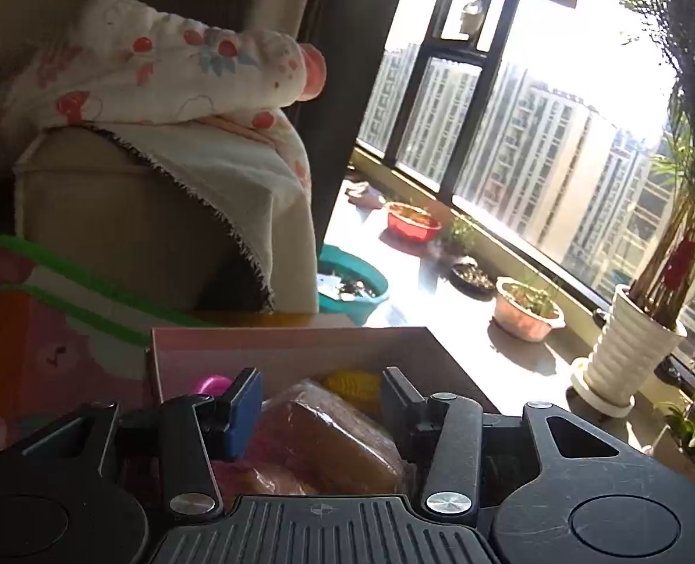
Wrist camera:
Of the spot at pixel (429, 158) and the spot at pixel (514, 188), the one with the larger depth is the spot at pixel (429, 158).
In this image, the depth of the spot at pixel (248, 341) is roughly 0.25 meters.
From where the picture was taken, the spot at pixel (628, 230) is about 1.83 meters away.
The camera sees the spot at pixel (505, 230) at a depth of 2.42 meters.
From the lens, the spot at pixel (222, 61) is about 0.37 meters away.
